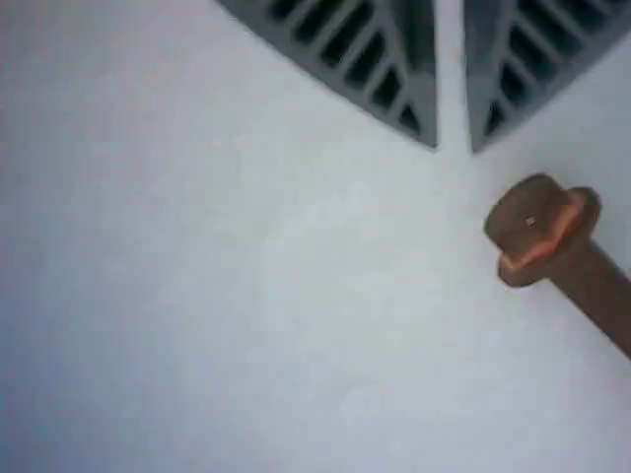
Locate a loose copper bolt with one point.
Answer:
(552, 247)

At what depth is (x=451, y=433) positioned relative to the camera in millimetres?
154

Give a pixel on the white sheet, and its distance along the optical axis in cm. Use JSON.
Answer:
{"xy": [198, 297], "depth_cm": 16.2}

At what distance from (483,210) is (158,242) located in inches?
4.95

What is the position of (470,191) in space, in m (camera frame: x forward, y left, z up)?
(0.179, -0.066, 0.016)

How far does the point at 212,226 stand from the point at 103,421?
0.246 feet

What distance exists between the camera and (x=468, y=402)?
15.7 cm

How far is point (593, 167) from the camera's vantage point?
0.185 metres

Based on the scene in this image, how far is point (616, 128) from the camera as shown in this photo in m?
0.190

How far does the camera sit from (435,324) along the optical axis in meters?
0.164

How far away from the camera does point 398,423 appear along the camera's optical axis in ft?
0.504

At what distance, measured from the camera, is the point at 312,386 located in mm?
155

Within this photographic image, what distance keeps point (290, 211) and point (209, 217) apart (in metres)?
0.031

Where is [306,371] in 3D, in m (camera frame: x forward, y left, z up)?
(0.157, 0.000, -0.049)

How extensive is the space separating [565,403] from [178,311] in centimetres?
14.0

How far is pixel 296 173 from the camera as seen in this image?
0.178 m
